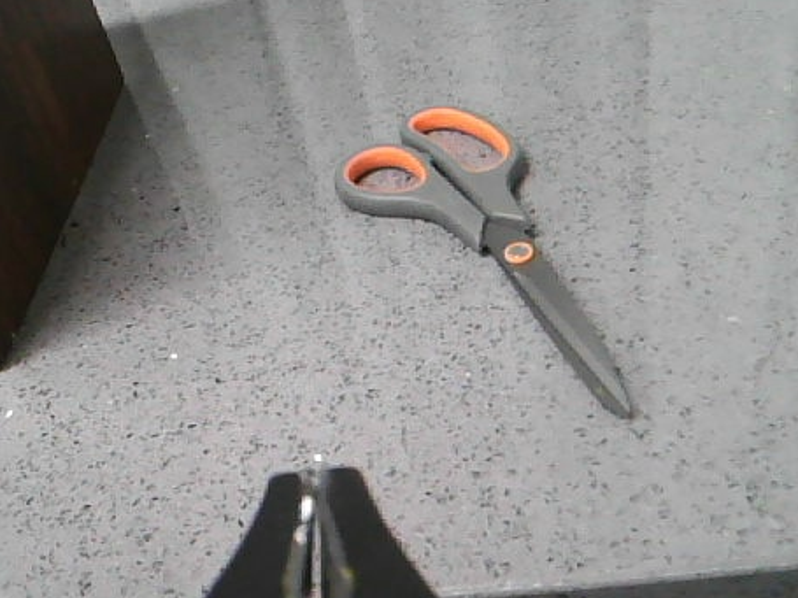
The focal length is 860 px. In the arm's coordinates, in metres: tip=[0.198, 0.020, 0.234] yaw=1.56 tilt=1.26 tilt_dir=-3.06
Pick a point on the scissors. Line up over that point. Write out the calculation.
Scissors: pixel (456, 176)
Where the gripper would land: below the image
Gap right in the image ≈ 0.037 m
Gap up in the image ≈ 0.249 m
Image right, in the arm's axes = (cos(yaw), sin(yaw)) = (cos(1.56), sin(1.56)) = (0.011, 1.000)
Image up, in the arm's axes = (-sin(yaw), cos(yaw)) = (-1.000, 0.011)
Move = gap right × image right + gap up × image up = 0.037 × (0.011, 1.000) + 0.249 × (-1.000, 0.011) = (-0.249, 0.040) m
Goal = tip + move = (0.198, 0.020) + (-0.249, 0.040) = (-0.051, 0.060) m
Distance to move = √((-0.249)² + 0.040²) = 0.252 m
Lined up before the move (within 0.02 m)? 0.252 ≥ 0.02, so no
